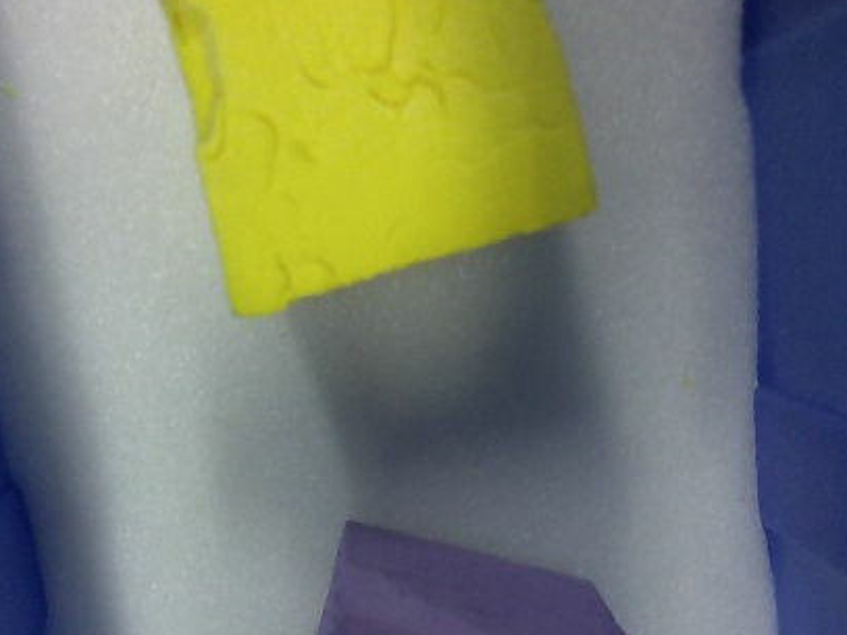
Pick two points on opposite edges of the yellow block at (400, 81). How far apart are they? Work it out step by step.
Physical size ≈ 5.6 cm
Endpoints: (194, 132), (560, 42)
Size in the image = √((560 − 194)² + (132 − 42)²) = 377 px
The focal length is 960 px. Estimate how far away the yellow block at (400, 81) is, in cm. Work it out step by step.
Distance from the camera = focal length × physical size / size in the image = 960 × 5.6 / 377 = 14.3 cm
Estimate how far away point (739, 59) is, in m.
0.201
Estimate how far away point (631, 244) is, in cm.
20.9
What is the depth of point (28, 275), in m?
0.209
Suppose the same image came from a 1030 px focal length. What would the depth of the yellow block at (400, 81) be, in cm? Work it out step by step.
Distance from the camera = focal length × physical size / size in the image = 1030 × 5.6 / 377 = 15.3 cm
